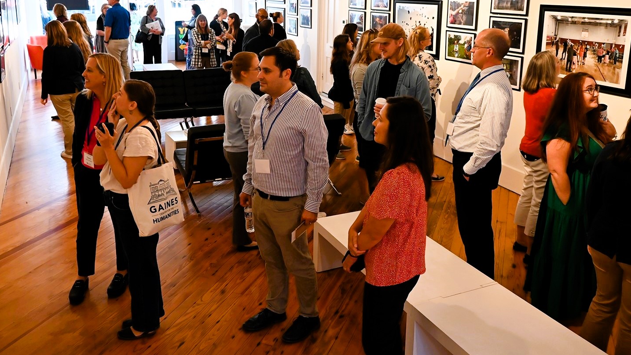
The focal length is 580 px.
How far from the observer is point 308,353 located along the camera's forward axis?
11.6 feet

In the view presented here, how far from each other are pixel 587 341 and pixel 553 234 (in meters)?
0.84

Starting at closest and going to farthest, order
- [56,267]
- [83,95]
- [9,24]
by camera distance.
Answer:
[83,95], [56,267], [9,24]

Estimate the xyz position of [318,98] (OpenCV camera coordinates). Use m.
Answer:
(0.03, -0.74, 5.44)

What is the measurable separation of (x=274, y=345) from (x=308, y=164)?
1.20 m

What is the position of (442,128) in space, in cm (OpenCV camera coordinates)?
(166, -65, 767)

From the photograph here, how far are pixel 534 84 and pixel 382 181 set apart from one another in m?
2.66

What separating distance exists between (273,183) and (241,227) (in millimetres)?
1659

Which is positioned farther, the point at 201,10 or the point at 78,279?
the point at 201,10

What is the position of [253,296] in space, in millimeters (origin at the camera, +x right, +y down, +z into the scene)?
(-447, 851, 4161)

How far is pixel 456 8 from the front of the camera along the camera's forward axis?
7016mm

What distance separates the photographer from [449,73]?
7344 mm

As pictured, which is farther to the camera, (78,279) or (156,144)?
(78,279)

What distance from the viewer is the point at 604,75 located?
5286 millimetres

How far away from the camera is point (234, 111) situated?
426 cm

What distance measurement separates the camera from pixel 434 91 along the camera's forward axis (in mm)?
6690

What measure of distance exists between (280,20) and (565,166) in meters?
7.96

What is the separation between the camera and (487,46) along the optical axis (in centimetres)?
375

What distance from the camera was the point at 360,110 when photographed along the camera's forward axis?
5144mm

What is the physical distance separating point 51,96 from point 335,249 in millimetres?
4355

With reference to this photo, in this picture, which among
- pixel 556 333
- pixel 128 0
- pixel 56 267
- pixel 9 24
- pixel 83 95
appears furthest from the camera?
pixel 128 0

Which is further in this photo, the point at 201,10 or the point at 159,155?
the point at 201,10

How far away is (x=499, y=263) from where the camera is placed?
15.4 ft
